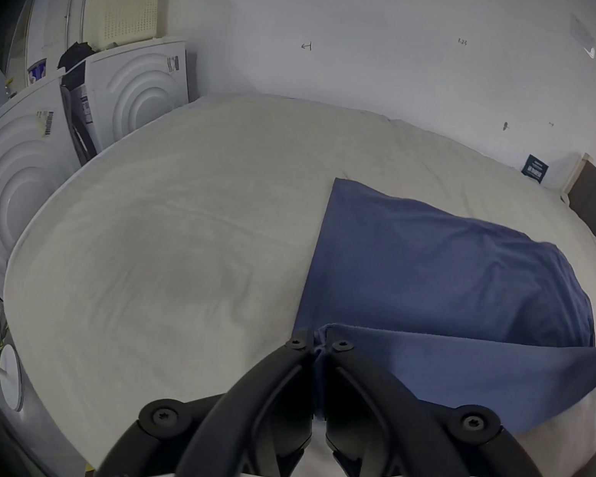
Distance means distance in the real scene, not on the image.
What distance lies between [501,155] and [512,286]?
36.71 inches

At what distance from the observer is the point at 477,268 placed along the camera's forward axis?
0.25 metres

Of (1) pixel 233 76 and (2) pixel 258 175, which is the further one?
(1) pixel 233 76

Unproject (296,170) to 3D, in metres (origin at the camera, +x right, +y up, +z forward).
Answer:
(-0.004, 0.124, 0.383)

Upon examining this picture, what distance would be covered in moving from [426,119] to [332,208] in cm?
82.9

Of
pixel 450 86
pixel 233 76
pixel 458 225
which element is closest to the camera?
pixel 458 225

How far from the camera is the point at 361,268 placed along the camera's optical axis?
0.25m

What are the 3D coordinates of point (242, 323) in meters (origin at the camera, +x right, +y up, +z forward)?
(-0.056, -0.083, 0.202)

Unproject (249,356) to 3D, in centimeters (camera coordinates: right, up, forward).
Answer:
(-4.7, -10.8, 18.1)

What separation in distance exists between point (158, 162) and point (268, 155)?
0.808 ft

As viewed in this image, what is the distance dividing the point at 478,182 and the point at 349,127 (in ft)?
1.35

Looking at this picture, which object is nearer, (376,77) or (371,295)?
(371,295)

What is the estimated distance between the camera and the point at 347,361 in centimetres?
7.4

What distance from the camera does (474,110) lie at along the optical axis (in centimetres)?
62.8

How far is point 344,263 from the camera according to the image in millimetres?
253

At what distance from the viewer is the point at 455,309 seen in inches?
8.26

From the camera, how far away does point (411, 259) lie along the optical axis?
0.851 ft

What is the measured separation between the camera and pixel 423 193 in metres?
0.37

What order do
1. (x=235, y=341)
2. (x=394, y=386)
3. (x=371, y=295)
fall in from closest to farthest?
(x=394, y=386), (x=235, y=341), (x=371, y=295)

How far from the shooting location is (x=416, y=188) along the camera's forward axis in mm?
378

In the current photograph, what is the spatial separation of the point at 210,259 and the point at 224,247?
22 millimetres

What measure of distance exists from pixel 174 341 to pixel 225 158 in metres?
0.34

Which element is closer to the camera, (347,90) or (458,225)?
(458,225)
